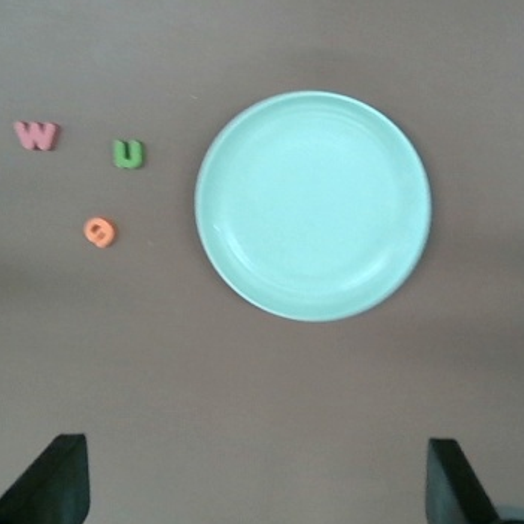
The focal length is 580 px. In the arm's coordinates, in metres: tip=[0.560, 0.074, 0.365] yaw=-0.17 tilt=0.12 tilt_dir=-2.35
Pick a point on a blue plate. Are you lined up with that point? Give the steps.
Blue plate: at (312, 197)
Where the gripper would land: (312, 221)
Error right in the image ~ 0.000 m
Error up in the image ~ 0.021 m
Image right, in the arm's axes = (cos(yaw), sin(yaw)) = (cos(-0.17), sin(-0.17)) = (0.986, -0.169)
Image up, in the arm's axes = (-sin(yaw), cos(yaw)) = (0.169, 0.986)
Move = error right * image right + error up * image up = 0.000 * (0.986, -0.169) + 0.021 * (0.169, 0.986) = (0.004, 0.021) m
New position = tip + move = (0.560, 0.074) + (0.004, 0.021) = (0.564, 0.095) m
Length of the move = sqrt(0.004**2 + 0.021**2) = 0.021 m
Lined up (within 0.02 m)? 0.021 >= 0.02, so no
